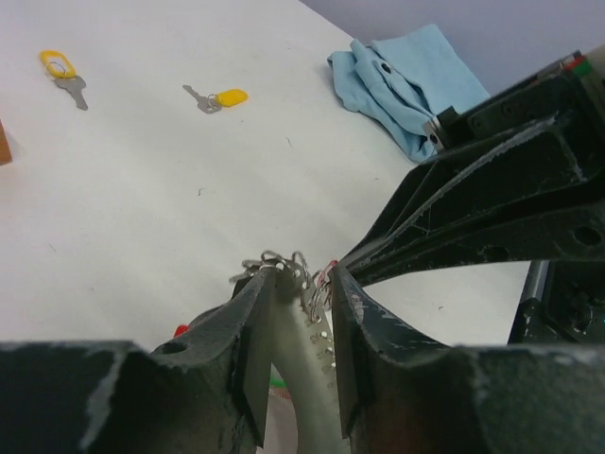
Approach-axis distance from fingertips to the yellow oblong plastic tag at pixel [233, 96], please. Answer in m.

0.318

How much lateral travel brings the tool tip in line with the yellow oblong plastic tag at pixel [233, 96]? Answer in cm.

left 8.4

